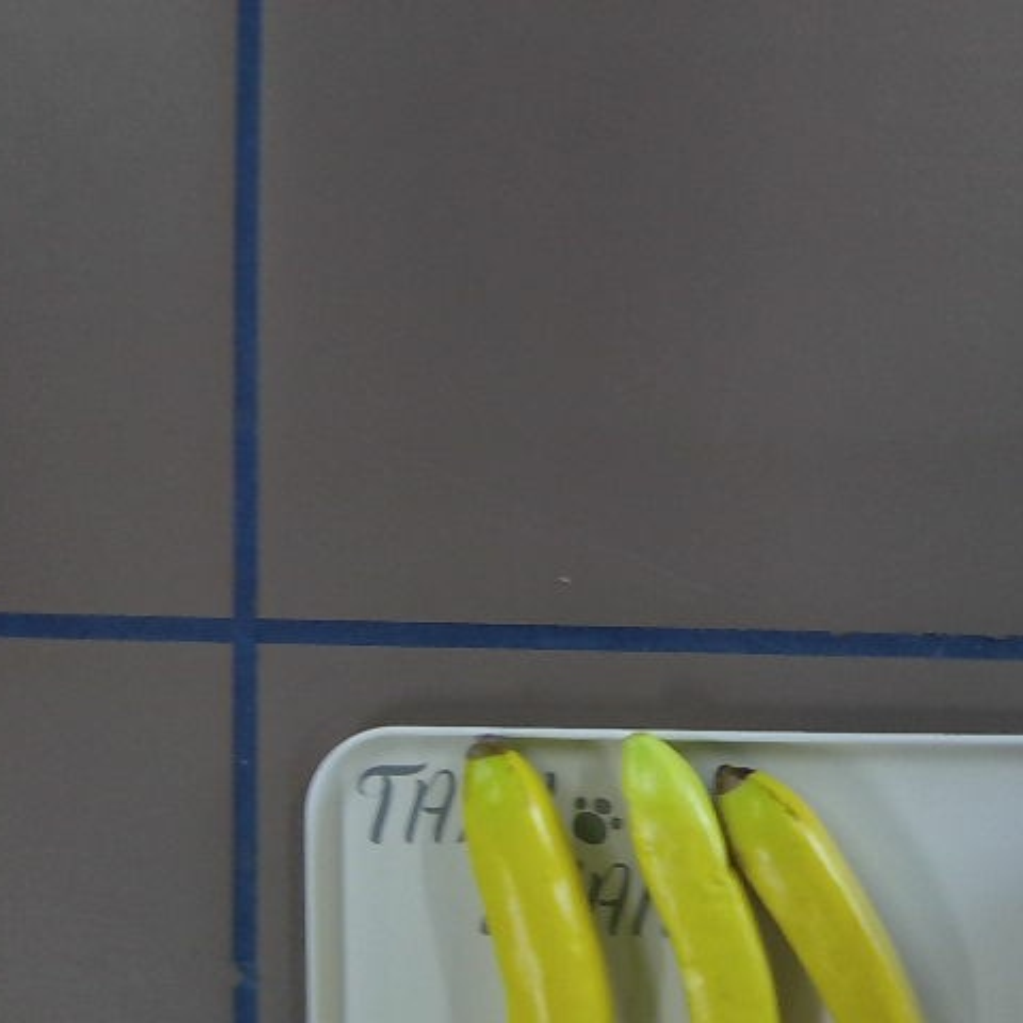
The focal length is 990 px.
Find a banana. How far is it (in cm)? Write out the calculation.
Position in the image: (548, 947)
Opposite edges: (481, 896), (578, 873)
Size in the image = √((578 - 481)² + (896 - 873)²) = 100 px
Physical size ≈ 3.6 cm
Depth = focal length · physical size / size in the image = 990 · 3.6 / 100 = 35.6 cm
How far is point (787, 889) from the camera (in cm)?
36.3
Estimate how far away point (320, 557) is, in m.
0.397
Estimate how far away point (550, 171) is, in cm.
39.9
